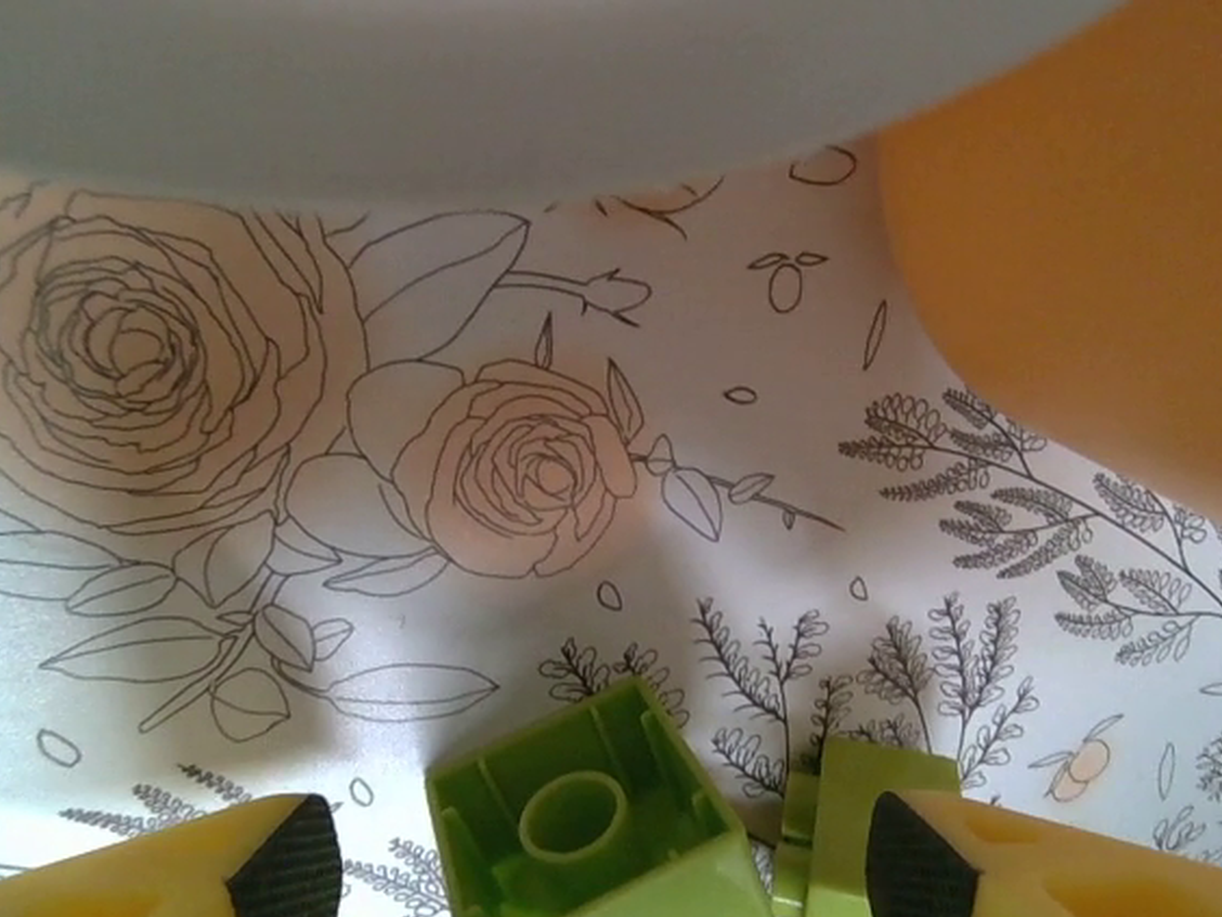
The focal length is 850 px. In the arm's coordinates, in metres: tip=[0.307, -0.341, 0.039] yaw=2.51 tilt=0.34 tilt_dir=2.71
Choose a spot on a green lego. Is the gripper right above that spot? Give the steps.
Green lego: pixel (590, 863)
Going straight down, the gripper lands at: (602, 830)
Offset right in the picture ≈ -0.003 m
Offset up in the picture ≈ 0.000 m
Picture right, in the arm's axes = (cos(yaw), sin(yaw)) = (cos(2.51), sin(2.51)) = (-0.807, 0.590)
Picture up, in the arm's axes = (-sin(yaw), cos(yaw)) = (-0.590, -0.807)
Move = offset right × picture right + offset up × picture up = -0.003 × (-0.807, 0.590) + 0.000 × (-0.590, -0.807) = (0.002, -0.002) m
New position = tip + move = (0.307, -0.341) + (0.002, -0.002) = (0.309, -0.343) m
Distance to move = √(0.002² + (-0.002)²) = 0.003 m
Lined up (within 0.02 m)? 0.003 < 0.02, so yes
